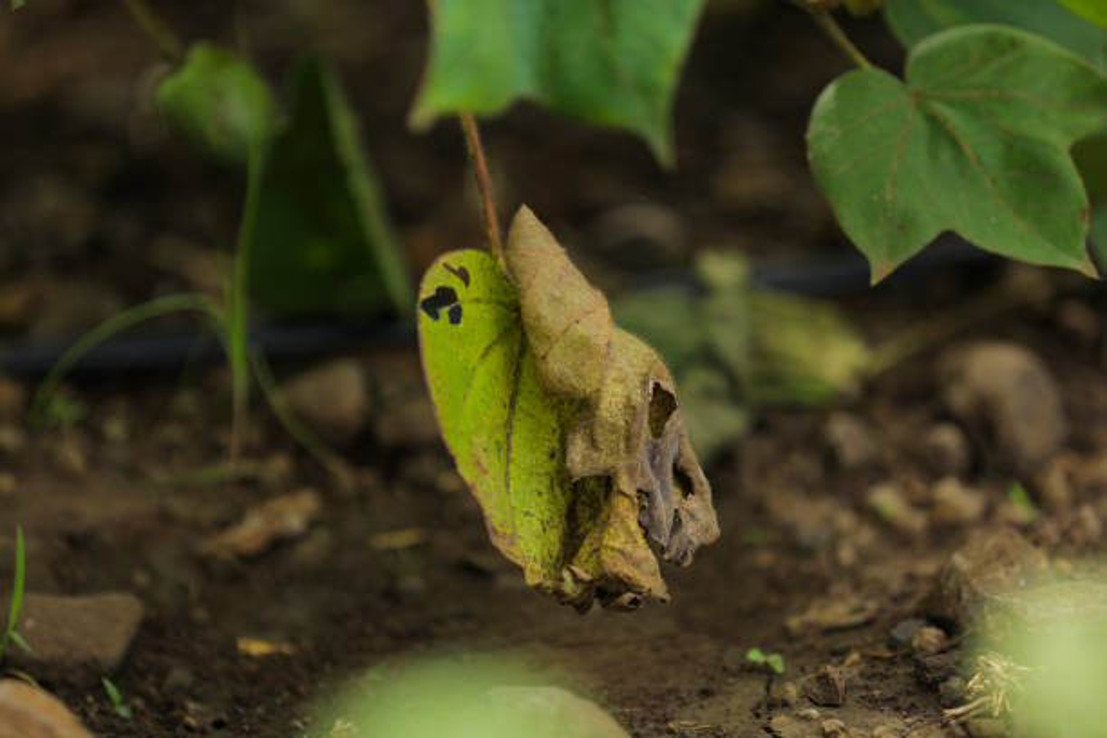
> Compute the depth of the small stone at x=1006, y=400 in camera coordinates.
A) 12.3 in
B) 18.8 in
B
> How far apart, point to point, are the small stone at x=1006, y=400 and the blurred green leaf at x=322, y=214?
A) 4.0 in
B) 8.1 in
B
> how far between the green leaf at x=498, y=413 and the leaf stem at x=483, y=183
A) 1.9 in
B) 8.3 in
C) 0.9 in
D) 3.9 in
A
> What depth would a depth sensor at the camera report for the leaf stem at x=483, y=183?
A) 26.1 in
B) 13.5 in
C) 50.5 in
B
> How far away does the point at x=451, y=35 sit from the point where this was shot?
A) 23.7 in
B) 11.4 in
B
